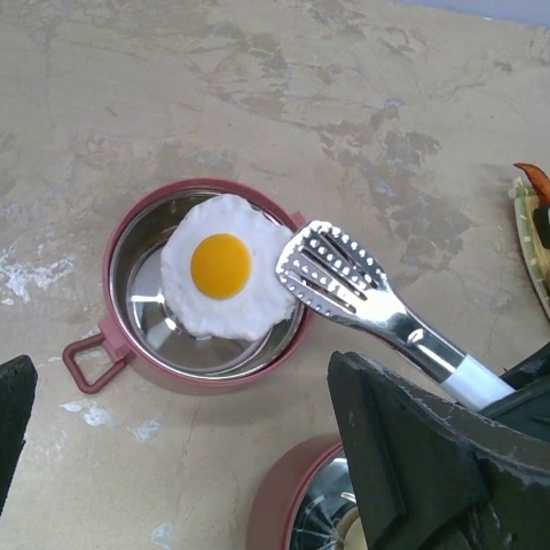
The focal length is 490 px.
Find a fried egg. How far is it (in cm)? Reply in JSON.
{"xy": [222, 269], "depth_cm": 29.3}
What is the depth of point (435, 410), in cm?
9.7
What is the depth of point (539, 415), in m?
0.235
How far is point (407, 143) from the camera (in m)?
0.477
